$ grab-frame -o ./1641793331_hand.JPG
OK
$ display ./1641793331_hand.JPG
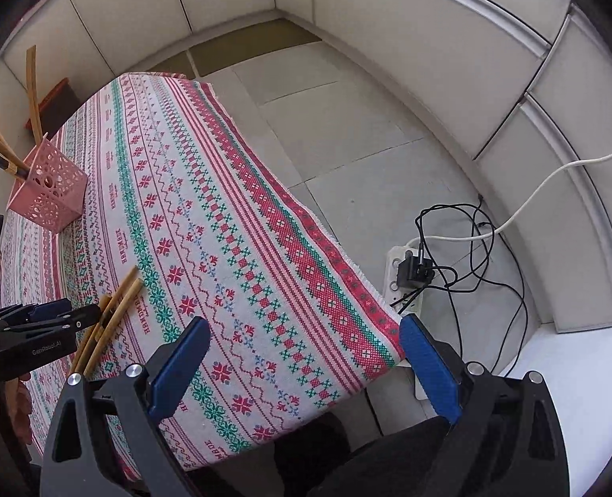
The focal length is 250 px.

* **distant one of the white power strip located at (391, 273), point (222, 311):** The white power strip located at (391, 273)
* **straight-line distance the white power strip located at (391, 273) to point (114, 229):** 414 mm
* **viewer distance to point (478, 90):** 295 mm
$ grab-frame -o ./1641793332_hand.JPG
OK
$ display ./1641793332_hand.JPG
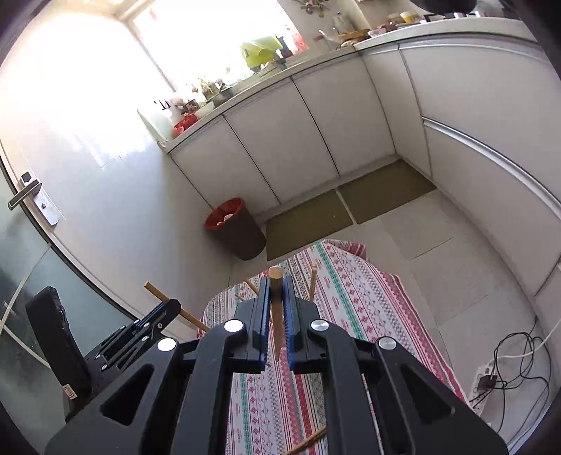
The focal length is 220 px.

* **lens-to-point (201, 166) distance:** 1173 mm
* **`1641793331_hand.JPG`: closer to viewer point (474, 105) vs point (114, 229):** Point (114, 229)
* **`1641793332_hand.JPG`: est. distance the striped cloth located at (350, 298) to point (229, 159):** 982 mm
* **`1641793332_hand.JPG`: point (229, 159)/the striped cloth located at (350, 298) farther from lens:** Point (229, 159)
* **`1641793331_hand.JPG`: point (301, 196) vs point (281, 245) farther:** Point (301, 196)
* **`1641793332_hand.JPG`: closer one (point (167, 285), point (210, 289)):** Point (167, 285)
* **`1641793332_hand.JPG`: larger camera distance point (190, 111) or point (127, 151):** Point (190, 111)
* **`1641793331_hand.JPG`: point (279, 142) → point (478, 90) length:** 454 mm
